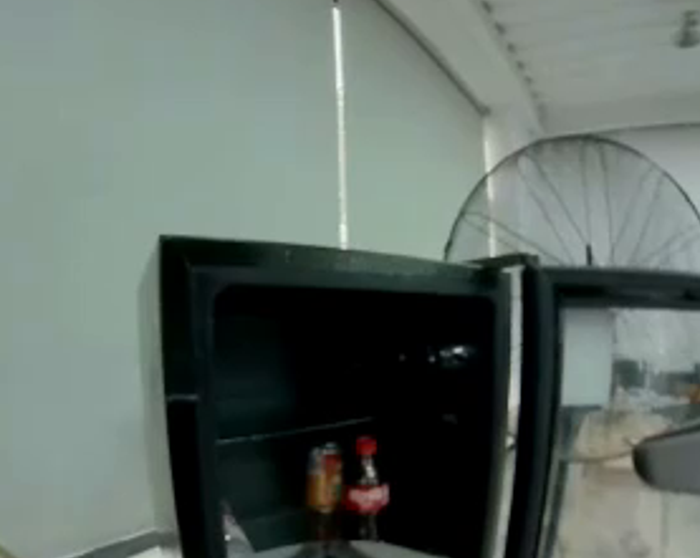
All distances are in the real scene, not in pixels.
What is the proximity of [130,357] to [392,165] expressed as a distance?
133.5 cm

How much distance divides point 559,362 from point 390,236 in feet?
4.185

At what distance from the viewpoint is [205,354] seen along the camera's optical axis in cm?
25.1

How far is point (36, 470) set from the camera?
0.566 metres

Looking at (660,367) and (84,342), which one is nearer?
(660,367)

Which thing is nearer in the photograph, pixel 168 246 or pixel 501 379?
pixel 168 246

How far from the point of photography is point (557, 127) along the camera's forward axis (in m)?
3.412

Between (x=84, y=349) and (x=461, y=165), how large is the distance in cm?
225.6

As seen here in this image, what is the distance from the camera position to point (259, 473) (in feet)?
1.807

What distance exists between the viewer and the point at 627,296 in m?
0.412

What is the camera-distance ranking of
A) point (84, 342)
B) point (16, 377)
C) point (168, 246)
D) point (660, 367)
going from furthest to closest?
point (84, 342) → point (16, 377) → point (660, 367) → point (168, 246)

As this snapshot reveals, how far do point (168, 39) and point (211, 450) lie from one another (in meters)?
1.067

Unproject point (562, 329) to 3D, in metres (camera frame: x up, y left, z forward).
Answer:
(-0.051, -0.245, 0.416)

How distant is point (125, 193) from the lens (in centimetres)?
79.3

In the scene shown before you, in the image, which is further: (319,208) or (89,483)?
(319,208)

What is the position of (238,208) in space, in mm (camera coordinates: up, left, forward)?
(202, 303, 1044)

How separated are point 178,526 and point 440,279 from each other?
13.11 inches

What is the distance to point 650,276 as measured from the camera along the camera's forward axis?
39.3cm

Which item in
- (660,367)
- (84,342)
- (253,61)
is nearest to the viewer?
(660,367)

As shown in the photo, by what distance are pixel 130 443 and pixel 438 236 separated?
1722mm

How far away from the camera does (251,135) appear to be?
1.097 metres

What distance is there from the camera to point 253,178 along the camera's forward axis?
1092 millimetres

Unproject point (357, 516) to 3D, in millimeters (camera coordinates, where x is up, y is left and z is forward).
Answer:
(-332, -16, 472)
